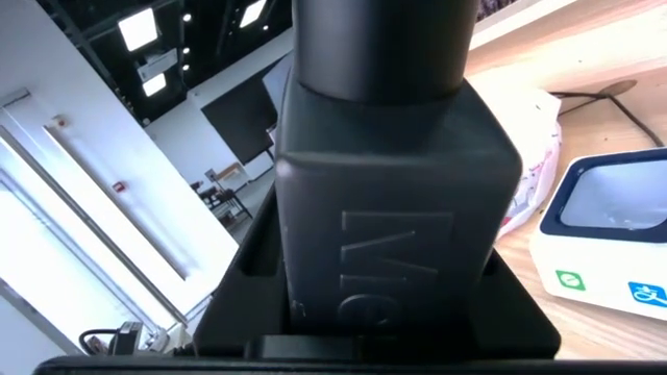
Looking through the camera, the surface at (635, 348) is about 22.4cm away.
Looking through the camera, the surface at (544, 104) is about 45.0cm away.
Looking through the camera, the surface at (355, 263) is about 6.1cm away.
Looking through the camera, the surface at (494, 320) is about 7.1cm away.
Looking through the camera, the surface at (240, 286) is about 7.6cm away.
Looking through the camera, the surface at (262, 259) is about 8.4cm away.
